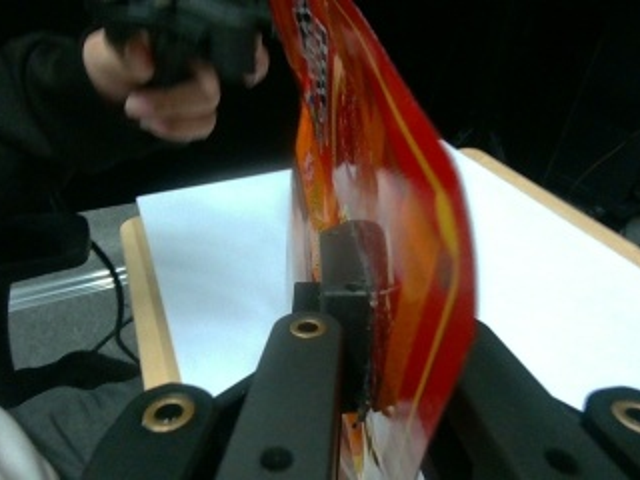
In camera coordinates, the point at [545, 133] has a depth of 1493 millimetres.
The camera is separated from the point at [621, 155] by 1465 millimetres.
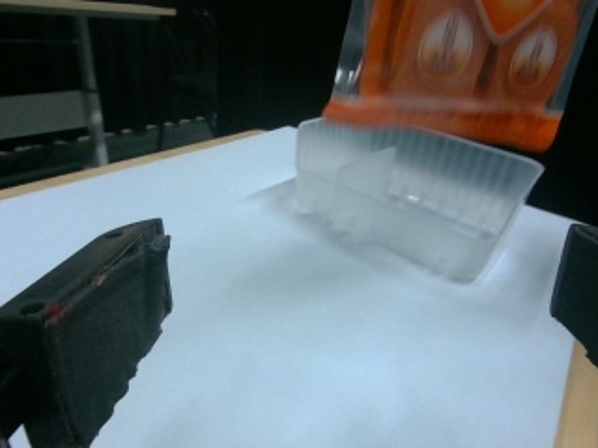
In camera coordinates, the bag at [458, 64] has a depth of 290 millimetres.
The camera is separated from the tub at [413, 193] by 502 millimetres.
